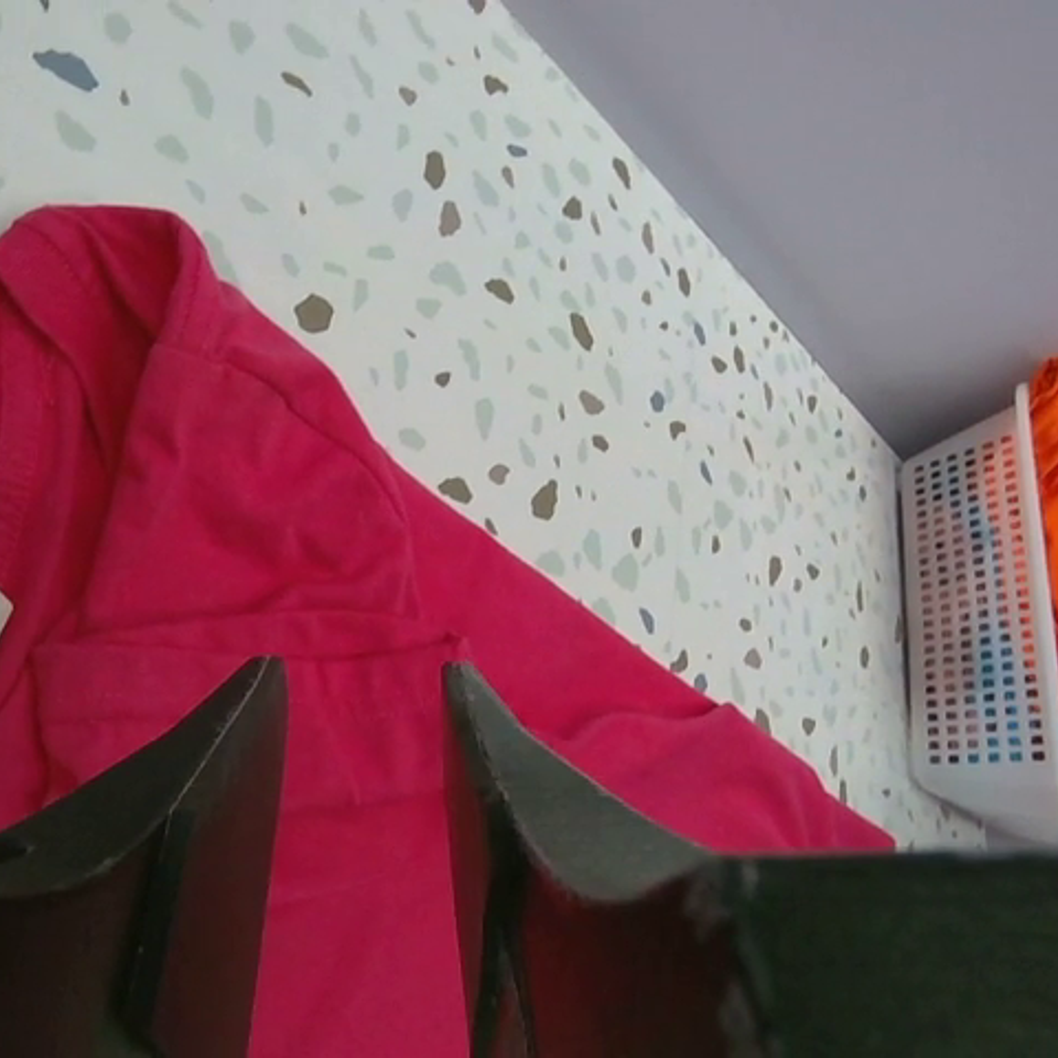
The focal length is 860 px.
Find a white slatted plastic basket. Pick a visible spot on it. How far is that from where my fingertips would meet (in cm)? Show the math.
Where the fingertips would meet: at (361, 678), depth ~ 14.8 cm
White slatted plastic basket: at (984, 666), depth ~ 61.1 cm
Forward = object depth - fingertip depth = 61.1 - 14.8 = 46.3 cm
Right of the fingertips ~ 42.1 cm
Down from the fingertips ~ 6.9 cm
Total distance = sqrt(forward**2 + right**2 + down**2) = sqrt(46.3**2 + 42.1**2 + 6.9**2) = 63.0 cm
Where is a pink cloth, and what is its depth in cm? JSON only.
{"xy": [181, 501], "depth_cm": 25.5}
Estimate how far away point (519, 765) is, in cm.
9.6
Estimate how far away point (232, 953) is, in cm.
9.9
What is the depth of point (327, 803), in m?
0.270
